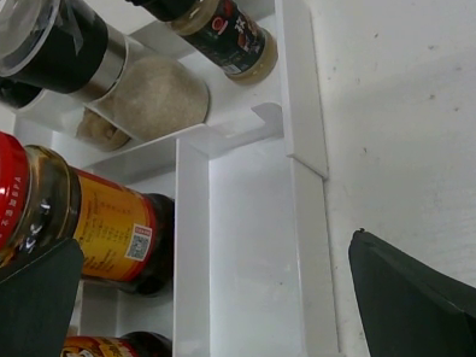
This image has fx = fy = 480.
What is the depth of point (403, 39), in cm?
26.7
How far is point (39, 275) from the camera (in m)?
0.116
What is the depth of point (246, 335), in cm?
26.5
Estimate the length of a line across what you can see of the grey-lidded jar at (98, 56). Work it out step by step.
Physical span ≈ 13.7 cm
Endpoints: (1, 13), (208, 105)
Span in the image = √((208 − 1)² + (105 − 13)²) = 227 px
